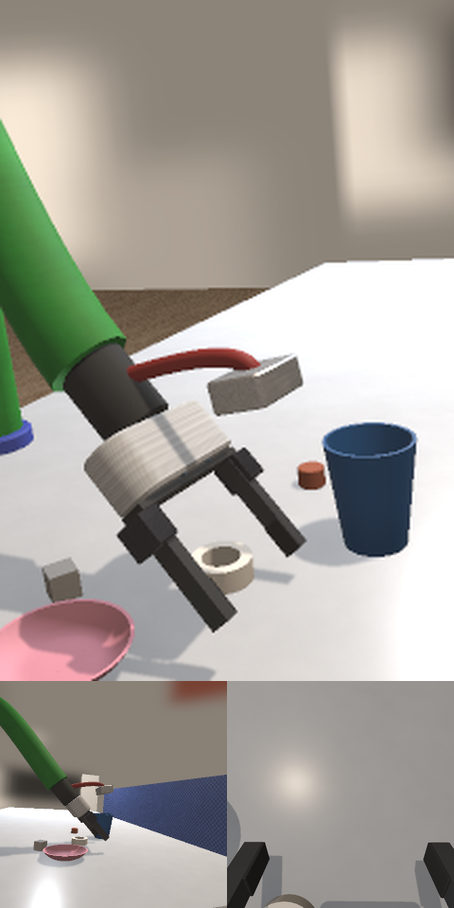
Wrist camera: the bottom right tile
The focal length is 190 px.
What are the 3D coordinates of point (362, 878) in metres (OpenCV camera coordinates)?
(0.018, 0.069, 0.152)

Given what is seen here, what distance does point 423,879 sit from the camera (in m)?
0.155

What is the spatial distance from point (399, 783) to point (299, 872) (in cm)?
11.6

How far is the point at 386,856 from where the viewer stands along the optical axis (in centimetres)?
15.8

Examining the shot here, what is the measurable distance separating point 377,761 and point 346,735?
3.9 centimetres

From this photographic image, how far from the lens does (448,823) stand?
169 millimetres

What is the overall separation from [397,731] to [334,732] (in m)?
0.062

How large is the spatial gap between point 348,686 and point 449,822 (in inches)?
6.40

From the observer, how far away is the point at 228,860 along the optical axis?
14.8 centimetres

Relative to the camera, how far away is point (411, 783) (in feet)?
0.575

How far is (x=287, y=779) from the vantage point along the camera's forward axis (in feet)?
0.549

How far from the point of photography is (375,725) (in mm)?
187

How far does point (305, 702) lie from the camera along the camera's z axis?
0.188 metres

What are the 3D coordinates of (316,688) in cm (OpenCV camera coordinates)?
(-2.4, -10.4, 19.2)

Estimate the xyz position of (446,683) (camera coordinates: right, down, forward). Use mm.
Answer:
(113, -118, 206)

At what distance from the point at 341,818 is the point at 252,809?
0.245 feet

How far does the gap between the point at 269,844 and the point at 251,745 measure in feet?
0.294

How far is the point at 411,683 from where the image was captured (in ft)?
0.665
